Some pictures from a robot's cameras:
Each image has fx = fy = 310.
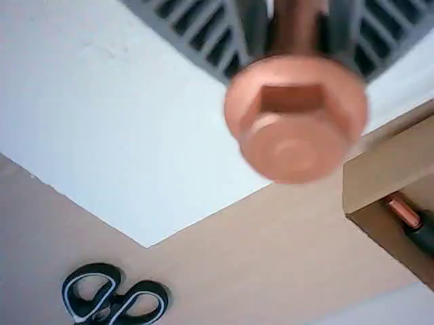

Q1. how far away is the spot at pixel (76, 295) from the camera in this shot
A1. Roughly 10.3 inches

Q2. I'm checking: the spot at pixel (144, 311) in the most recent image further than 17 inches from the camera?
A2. No

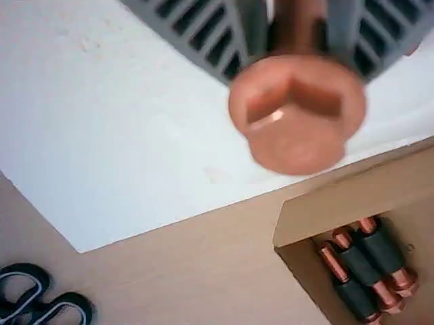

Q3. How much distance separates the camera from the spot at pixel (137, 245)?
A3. Roughly 11.9 inches

